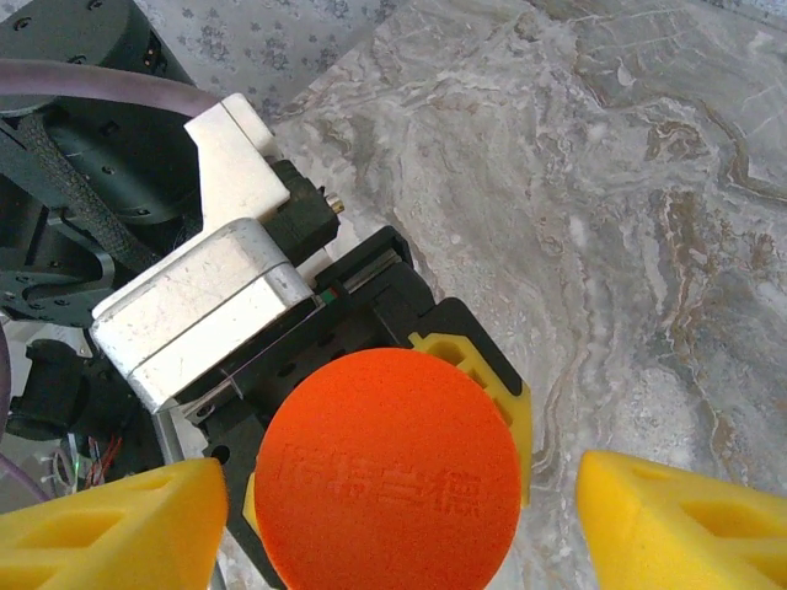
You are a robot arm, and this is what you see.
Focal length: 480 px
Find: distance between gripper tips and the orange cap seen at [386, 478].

1.0 cm

